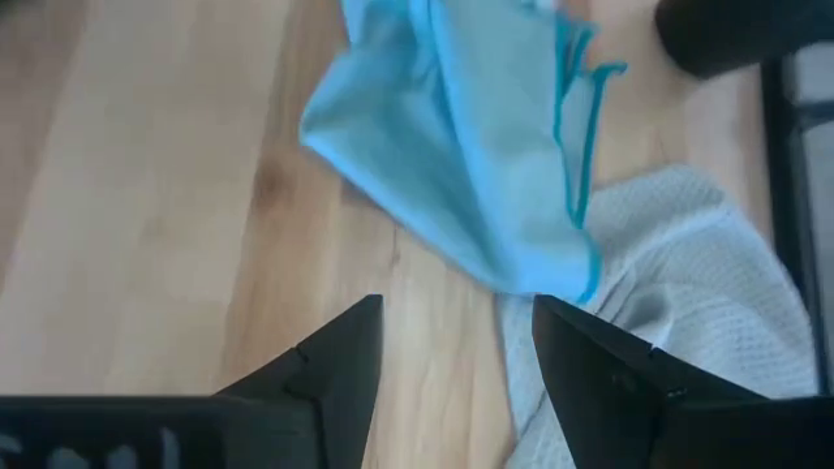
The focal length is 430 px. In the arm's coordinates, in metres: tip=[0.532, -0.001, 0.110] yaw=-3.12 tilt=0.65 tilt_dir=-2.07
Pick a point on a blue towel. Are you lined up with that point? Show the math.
Blue towel: pixel (456, 156)
Going straight down, the gripper lands at: (357, 314)
Gap right in the image: about 0.051 m
Gap up in the image: about 0.088 m
Image right, in the arm's axes = (cos(yaw), sin(yaw)) = (cos(-3.12), sin(-3.12)) = (-1.000, -0.022)
Image up, in the arm's axes = (-sin(yaw), cos(yaw)) = (0.022, -1.000)
Move = gap right * image right + gap up * image up = 0.051 * (-1.000, -0.022) + 0.088 * (0.022, -1.000) = (-0.049, -0.089) m
Target = tip + move = (0.532, -0.001) + (-0.049, -0.089) = (0.483, -0.090) m
Distance to move = sqrt((-0.049)^2 + (-0.089)^2) = 0.102 m
Lined up (within 0.02 m)? 0.102 >= 0.02, so no
